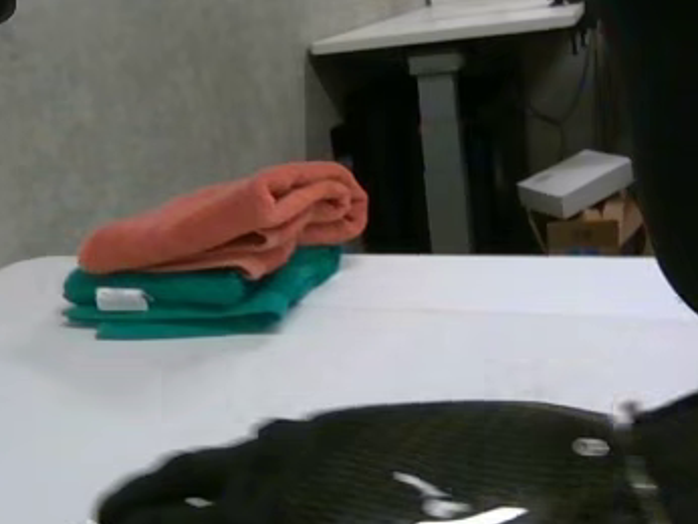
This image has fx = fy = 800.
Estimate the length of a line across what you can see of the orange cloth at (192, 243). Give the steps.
Actual size ≈ 25.0 cm
Edges: (97, 273), (364, 192)
Size in the image = √((364 - 97)² + (273 - 192)²) = 279 px
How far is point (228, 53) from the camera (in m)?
1.484
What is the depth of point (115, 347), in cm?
66.4
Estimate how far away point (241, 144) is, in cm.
152.1
